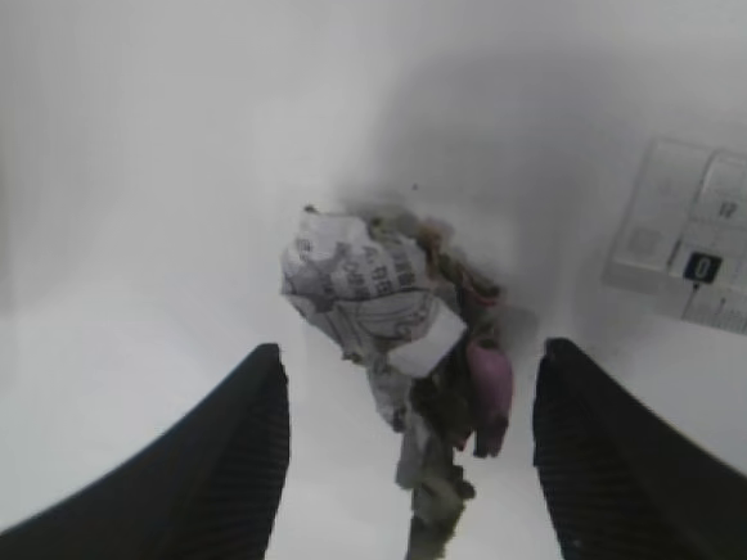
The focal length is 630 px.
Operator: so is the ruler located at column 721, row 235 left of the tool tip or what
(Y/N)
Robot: N.
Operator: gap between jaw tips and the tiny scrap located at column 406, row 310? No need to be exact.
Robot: ~1 cm.
